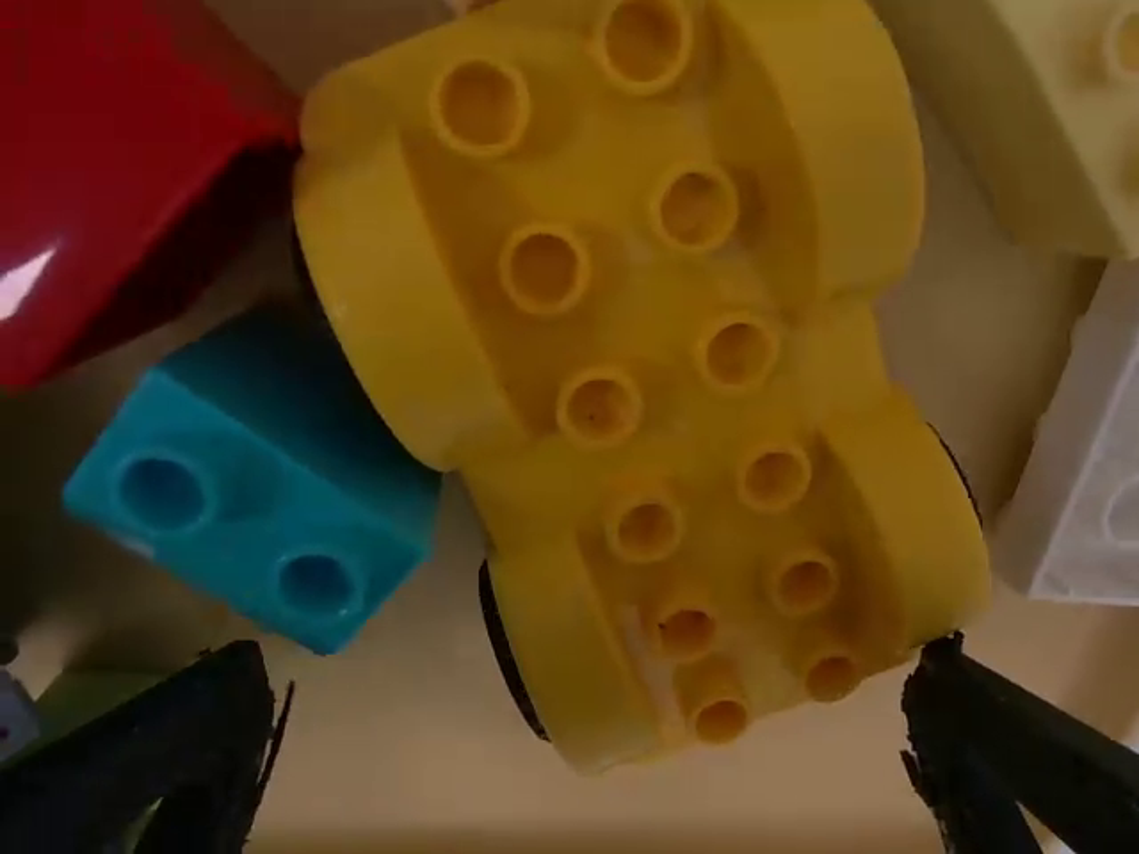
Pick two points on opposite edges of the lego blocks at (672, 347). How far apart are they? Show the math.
Physical size ~ 5.6 cm
Edge pixels: (411, 455), (916, 247)
Size in the image = sqrt((916 - 411)**2 + (455 - 247)**2) = 546 px
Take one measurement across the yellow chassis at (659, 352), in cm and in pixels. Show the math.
Physical size ~ 5.6 cm
Edge pixels: (413, 454), (918, 246)
Size in the image = sqrt((918 - 413)**2 + (454 - 246)**2) = 546 px
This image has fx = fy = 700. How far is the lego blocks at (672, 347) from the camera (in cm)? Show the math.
Depth = focal length * physical size / size in the image = 700 * 5.6 / 546 = 7.2 cm
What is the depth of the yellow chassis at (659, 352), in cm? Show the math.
Depth = focal length * physical size / size in the image = 700 * 5.6 / 546 = 7.2 cm
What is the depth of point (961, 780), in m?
0.083
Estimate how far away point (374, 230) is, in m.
0.063
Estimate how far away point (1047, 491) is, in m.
0.106
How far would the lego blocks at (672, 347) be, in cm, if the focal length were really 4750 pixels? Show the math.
Depth = focal length * physical size / size in the image = 4750 * 5.6 / 546 = 48.7 cm
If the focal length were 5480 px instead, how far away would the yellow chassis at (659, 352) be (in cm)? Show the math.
Depth = focal length * physical size / size in the image = 5480 * 5.6 / 546 = 56.2 cm
